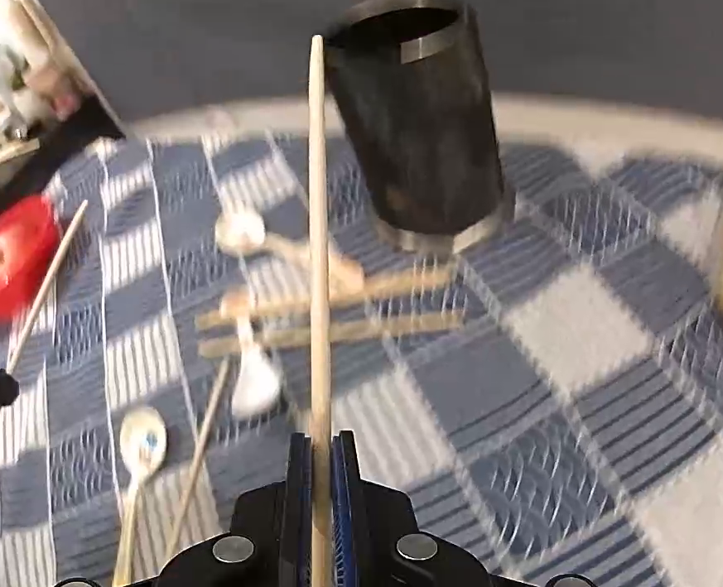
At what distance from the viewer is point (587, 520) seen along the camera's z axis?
23.5 cm

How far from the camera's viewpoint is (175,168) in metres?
0.58

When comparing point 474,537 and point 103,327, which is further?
point 103,327

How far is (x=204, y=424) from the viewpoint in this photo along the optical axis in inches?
13.33

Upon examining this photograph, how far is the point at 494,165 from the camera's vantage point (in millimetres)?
369

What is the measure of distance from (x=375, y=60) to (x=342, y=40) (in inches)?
3.12

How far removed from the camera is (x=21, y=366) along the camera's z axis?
440 mm

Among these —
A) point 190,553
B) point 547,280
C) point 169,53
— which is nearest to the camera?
point 190,553

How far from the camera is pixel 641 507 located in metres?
0.23

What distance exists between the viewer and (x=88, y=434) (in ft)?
1.19

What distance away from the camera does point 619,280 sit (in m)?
0.32

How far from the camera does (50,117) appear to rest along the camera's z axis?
0.71 meters

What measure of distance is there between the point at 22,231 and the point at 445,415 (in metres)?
0.49

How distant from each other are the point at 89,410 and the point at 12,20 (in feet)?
2.20

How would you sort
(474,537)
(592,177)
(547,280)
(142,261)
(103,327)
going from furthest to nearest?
(142,261) → (103,327) → (592,177) → (547,280) → (474,537)

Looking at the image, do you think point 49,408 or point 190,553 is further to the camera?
point 49,408

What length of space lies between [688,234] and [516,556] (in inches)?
10.15

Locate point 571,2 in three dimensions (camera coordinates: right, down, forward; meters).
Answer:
(0.183, -0.246, 0.355)

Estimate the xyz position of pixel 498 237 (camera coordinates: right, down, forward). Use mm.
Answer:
(103, -43, 372)

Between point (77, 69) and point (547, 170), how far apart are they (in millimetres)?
727

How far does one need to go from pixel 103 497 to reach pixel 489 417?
11.04 inches

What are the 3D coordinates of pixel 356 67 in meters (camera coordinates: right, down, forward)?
(-0.001, -0.132, 0.278)

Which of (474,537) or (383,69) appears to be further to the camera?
(383,69)
